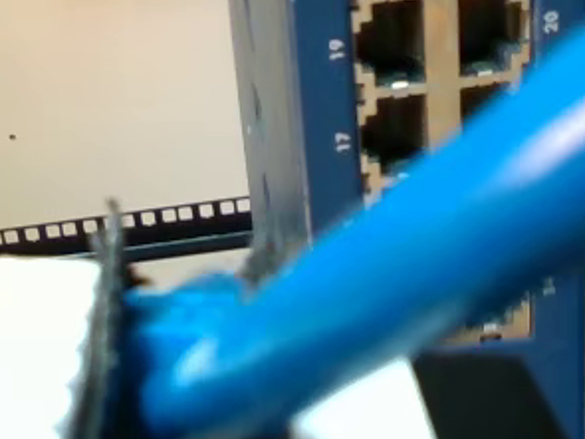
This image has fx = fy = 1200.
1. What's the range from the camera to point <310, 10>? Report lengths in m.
It's 0.18 m away.
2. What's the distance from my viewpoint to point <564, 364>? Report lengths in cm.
Looks like 20 cm.
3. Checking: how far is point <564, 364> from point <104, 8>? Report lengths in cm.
Just about 246 cm.
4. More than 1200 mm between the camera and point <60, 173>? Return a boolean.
True
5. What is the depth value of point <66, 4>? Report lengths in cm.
About 258 cm from the camera.
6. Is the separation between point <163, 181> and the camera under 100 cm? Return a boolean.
False
